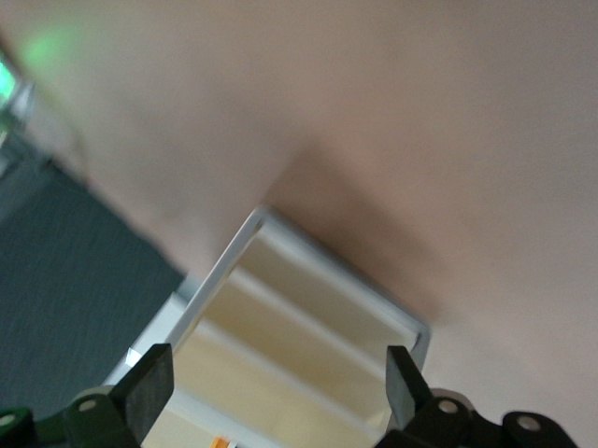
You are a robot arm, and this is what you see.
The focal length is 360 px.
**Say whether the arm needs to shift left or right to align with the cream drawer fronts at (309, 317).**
Right.

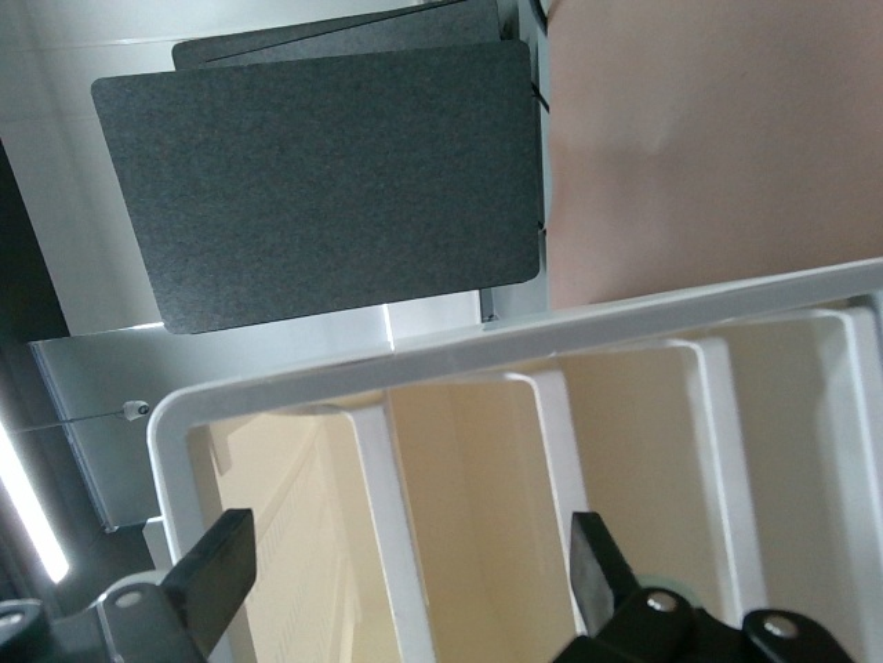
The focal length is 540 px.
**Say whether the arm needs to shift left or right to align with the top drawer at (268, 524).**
Left.

